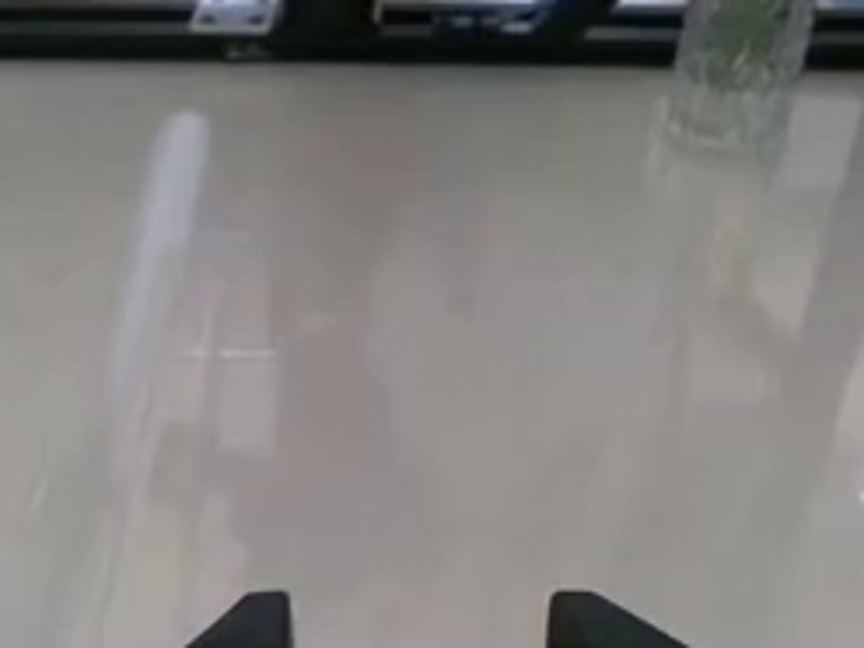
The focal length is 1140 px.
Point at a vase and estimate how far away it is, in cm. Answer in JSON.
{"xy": [743, 43], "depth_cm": 56.8}
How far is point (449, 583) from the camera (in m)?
0.336
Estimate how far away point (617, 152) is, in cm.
59.0
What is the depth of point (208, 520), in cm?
35.9
